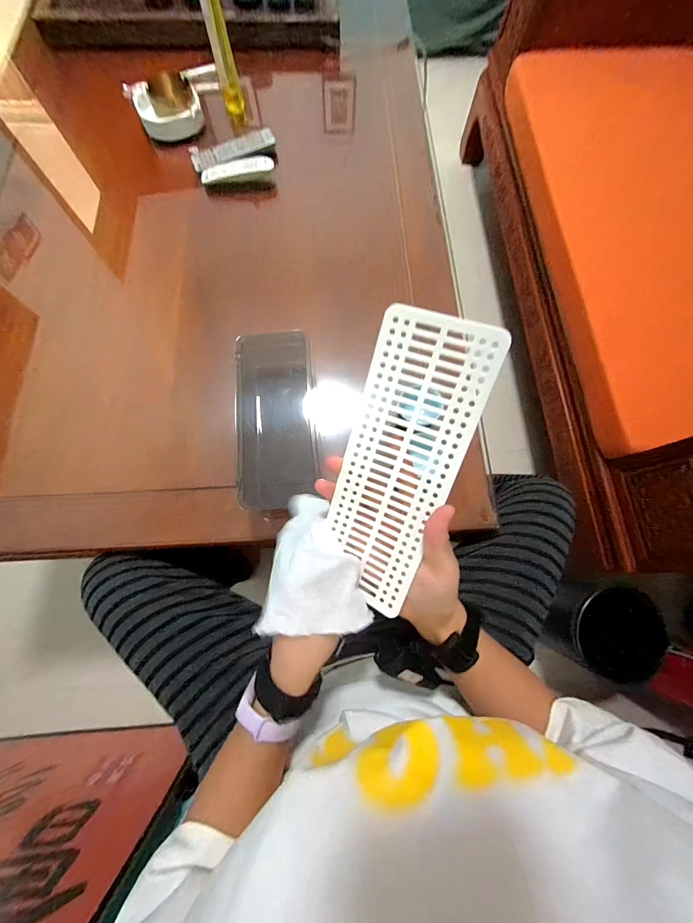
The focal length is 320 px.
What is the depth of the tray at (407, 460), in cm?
25.0
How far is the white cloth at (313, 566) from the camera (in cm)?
29.4
